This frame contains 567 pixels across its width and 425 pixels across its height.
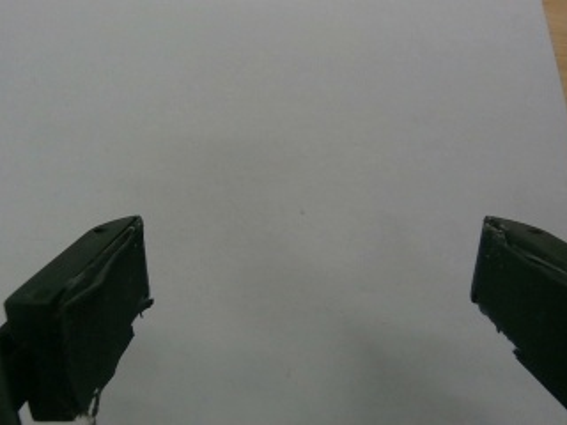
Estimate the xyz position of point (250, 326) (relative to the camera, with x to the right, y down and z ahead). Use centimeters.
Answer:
(-1.1, 3.9, 13.1)

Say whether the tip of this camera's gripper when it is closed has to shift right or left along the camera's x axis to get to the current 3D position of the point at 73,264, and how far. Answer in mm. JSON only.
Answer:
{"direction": "left", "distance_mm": 45}

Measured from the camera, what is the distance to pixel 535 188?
0.541 ft

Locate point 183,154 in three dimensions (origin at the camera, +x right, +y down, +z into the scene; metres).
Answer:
(-0.044, -0.025, 0.168)

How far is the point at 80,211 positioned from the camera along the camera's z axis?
0.152 meters

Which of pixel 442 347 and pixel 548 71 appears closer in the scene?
pixel 442 347

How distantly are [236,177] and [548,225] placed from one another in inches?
5.05

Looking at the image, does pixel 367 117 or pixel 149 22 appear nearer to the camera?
pixel 367 117

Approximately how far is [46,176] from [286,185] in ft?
0.331

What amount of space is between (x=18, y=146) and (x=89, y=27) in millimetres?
90

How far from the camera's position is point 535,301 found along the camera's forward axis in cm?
7.5

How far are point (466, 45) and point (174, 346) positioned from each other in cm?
21.3

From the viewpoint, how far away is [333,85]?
0.636 feet

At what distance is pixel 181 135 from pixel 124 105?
0.116ft

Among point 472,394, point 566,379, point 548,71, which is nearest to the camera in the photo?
point 566,379

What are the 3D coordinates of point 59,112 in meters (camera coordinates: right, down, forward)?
(-0.106, -0.047, 0.179)

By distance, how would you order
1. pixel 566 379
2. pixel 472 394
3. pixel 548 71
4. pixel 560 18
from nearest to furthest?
pixel 566 379 → pixel 472 394 → pixel 548 71 → pixel 560 18

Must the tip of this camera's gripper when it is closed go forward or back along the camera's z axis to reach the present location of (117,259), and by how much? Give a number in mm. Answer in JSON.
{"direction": "back", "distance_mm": 37}

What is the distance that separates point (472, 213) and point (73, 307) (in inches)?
5.81

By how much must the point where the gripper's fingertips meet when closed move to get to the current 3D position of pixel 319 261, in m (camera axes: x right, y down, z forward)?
(0.007, 0.012, 0.032)

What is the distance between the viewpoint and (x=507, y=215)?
158 millimetres

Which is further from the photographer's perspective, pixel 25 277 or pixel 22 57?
pixel 22 57

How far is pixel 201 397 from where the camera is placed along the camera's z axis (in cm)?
11.9

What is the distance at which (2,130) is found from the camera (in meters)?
0.173

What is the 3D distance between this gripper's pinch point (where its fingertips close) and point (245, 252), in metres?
0.040

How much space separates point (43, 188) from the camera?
157 millimetres

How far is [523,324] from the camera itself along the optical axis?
7.9 centimetres
